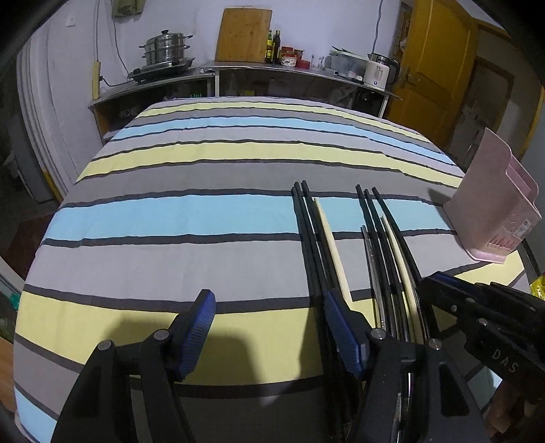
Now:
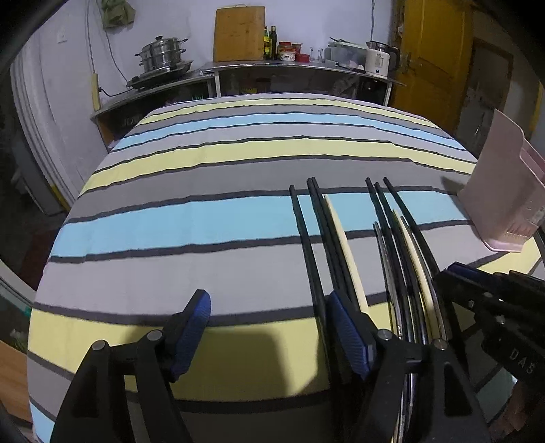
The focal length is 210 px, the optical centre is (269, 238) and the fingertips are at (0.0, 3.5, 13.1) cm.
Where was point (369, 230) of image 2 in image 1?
[356, 232]
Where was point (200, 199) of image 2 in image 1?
[198, 193]
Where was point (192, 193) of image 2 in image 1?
[191, 187]
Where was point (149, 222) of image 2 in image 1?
[147, 211]
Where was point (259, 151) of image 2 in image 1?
[256, 152]
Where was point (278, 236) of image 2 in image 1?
[273, 232]
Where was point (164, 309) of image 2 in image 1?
[160, 295]
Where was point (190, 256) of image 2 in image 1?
[188, 246]
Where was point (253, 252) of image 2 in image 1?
[250, 246]
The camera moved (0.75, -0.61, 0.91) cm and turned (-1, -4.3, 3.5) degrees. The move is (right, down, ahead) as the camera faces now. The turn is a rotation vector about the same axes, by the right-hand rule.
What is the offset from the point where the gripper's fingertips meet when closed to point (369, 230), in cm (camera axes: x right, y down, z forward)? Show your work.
Match in image 1: (356, 232)
Lens distortion: small
With the camera's turn undone = (356, 232) rotated by (1, 4.3, -3.5) degrees = (375, 222)
Parallax in y = 222 − 230 = -8 px, too small to triangulate
Depth ≈ 15.2 cm
Right of the camera ≈ 7.8 cm
Down from the camera ≈ -0.6 cm
Offset = (right, down, depth) − fingertips = (7.8, -0.6, 15.2) − (0.0, 3.5, 13.1) = (7.8, -4.1, 2.1) cm
Is that point where the fingertips would close? no
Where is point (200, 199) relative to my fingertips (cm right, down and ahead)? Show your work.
Match in image 1: (198, 193)
Lens distortion: small
With the camera's turn undone = (198, 193) rotated by (1, 4.3, -3.5) degrees = (212, 194)
Parallax in x = 212 − 200 = 12 px
Pixels from centre = 212 − 269 = -57 px
Depth = (focal length × move right − pixels from centre × move ahead) / parallax = (210 × 0.75 − (-57) × 0.91) / 12 = (157.5 − (-51.87)) / 12 = 209.37 / 12 = 17.4 cm
Right of the camera ≈ -6.1 cm
Down from the camera ≈ -3.4 cm
Offset = (right, down, depth) − fingertips = (-6.1, -3.4, 17.4) − (0.0, 3.5, 13.1) = (-6.1, -6.9, 4.3) cm
Is that point where the fingertips would close? no
